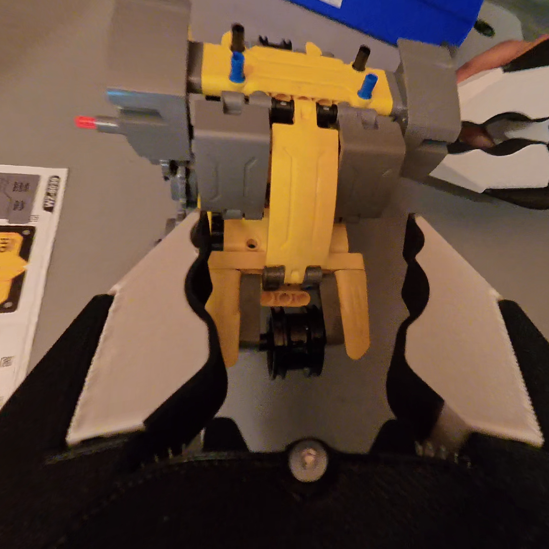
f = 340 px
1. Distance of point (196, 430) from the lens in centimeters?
about 7.5 cm
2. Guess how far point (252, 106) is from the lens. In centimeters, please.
about 10.9 cm
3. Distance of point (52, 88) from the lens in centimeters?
about 24.9 cm
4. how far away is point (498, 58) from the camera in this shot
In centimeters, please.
about 17.5 cm
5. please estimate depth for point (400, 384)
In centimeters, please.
about 7.5 cm
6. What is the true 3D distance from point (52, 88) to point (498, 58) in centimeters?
about 29.8 cm
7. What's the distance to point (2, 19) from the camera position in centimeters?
about 26.3 cm
